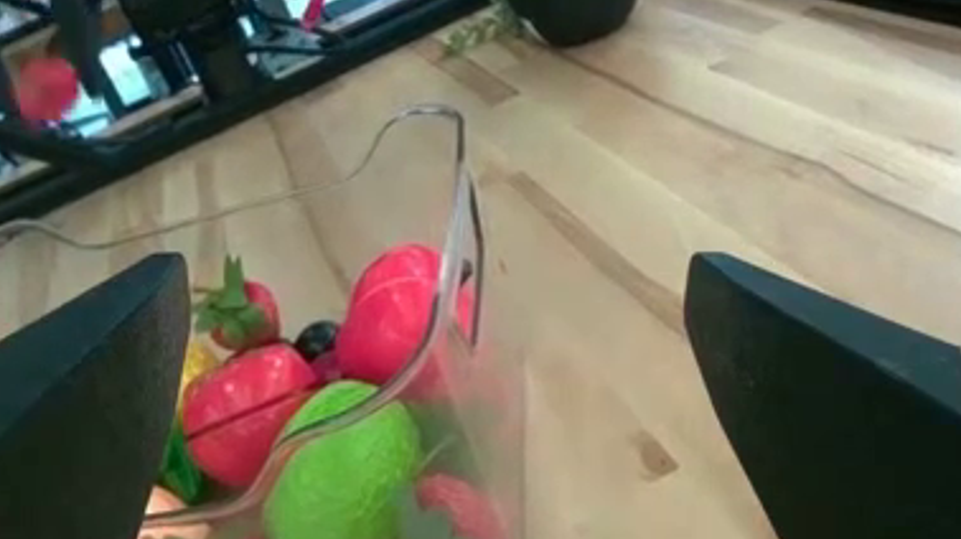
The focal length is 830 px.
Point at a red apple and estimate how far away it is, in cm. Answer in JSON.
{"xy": [242, 400], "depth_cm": 30.0}
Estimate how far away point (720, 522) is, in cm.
24.6
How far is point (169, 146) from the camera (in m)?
0.731
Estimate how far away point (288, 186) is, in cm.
57.7
